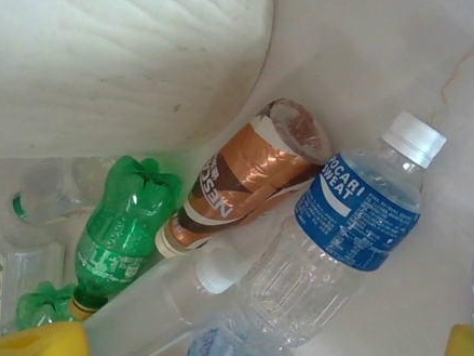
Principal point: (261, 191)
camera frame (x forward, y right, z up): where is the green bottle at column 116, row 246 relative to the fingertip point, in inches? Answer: 9.8, -4.7, -0.4
